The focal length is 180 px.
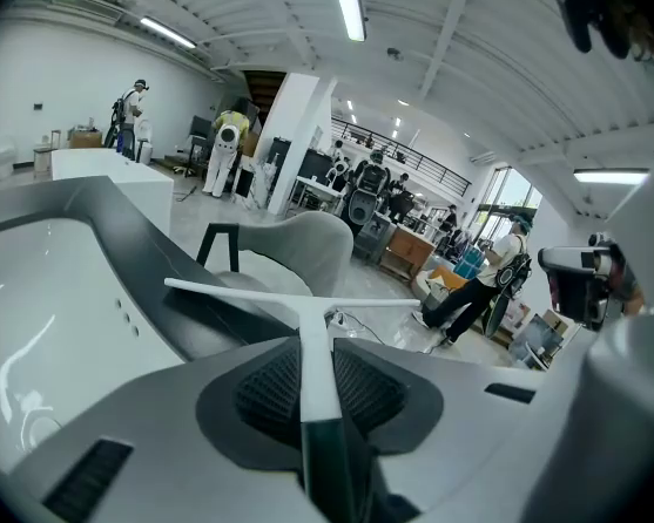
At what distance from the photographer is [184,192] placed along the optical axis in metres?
2.23

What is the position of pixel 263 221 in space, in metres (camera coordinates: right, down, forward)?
(-0.981, -0.623, 2.602)

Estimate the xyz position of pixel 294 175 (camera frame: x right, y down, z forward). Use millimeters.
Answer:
(-584, -1539, 2918)

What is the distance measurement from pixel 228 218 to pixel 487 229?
8.03 metres

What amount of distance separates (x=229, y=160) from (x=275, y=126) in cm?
136.2

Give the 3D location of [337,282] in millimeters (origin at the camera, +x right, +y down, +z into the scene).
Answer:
(32, 62, 529)

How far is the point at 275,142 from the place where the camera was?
116.96 inches

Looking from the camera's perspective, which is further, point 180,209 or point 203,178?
point 203,178

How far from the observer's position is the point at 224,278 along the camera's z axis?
62.8cm

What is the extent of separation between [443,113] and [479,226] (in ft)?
18.62

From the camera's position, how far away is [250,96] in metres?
3.46

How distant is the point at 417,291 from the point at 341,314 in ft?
5.34

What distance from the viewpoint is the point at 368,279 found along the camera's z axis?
92.90 inches

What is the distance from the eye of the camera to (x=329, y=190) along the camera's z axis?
8.516ft

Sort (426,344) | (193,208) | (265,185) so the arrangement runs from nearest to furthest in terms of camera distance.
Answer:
(426,344) < (193,208) < (265,185)

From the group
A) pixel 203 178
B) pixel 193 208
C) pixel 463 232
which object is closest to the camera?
pixel 193 208

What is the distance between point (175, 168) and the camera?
2.85m

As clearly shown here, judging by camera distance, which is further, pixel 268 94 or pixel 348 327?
pixel 268 94

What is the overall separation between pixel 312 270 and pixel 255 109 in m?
4.64

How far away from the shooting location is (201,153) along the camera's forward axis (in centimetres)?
293.8

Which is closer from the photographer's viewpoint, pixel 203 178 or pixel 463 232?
pixel 203 178

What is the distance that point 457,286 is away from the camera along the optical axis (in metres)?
2.34

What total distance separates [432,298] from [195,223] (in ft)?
9.88
